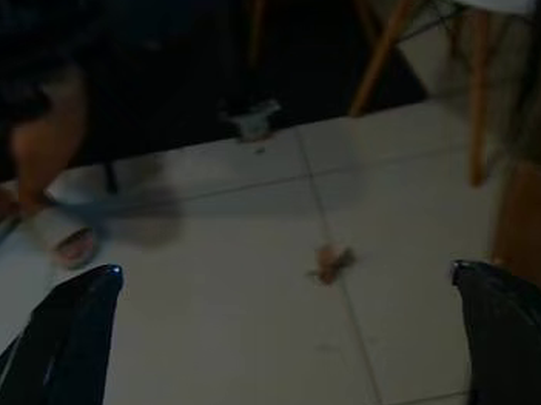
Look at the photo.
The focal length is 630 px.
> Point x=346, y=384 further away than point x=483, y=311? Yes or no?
Yes
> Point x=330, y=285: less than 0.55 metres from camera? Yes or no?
No
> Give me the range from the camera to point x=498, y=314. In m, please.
0.097 metres
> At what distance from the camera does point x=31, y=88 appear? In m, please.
0.179 metres
